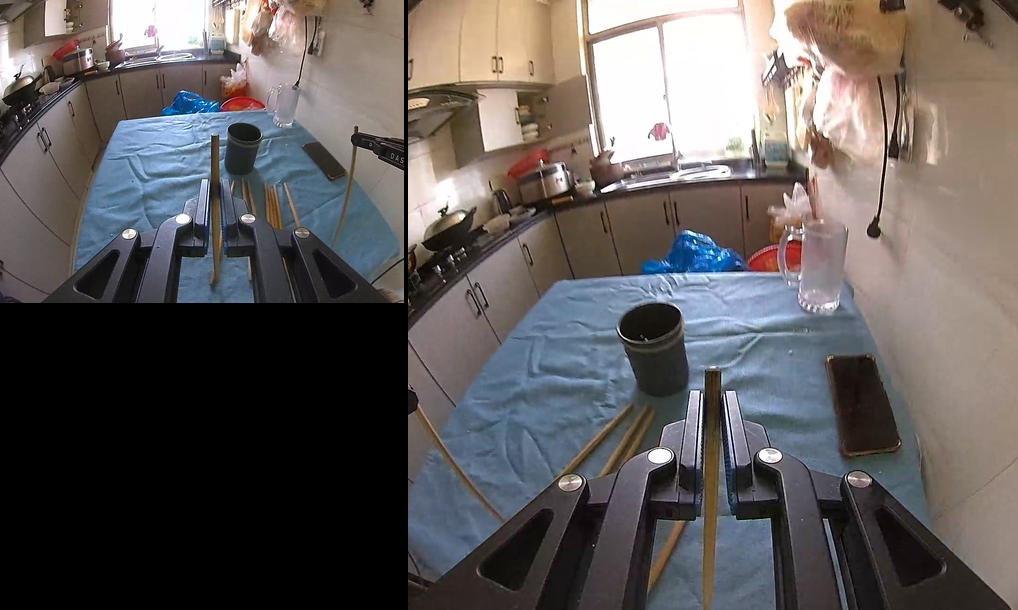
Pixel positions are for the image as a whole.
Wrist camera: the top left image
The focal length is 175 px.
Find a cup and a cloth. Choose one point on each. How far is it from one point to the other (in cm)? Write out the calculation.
Cup: pixel (242, 151), depth ≈ 37.7 cm
Cloth: pixel (148, 154), depth ≈ 46.4 cm
Gap in the image plane ≈ 24.5 cm
Depth gap = 46.4 - 37.7 = 8.7 cm
Total distance = sqrt(gap in the image plane^2 + depth gap^2) = sqrt(24.5^2 + 8.7^2) = 26.0 cm
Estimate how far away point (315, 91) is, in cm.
68.6
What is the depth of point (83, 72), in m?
1.145
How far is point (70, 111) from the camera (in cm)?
96.6
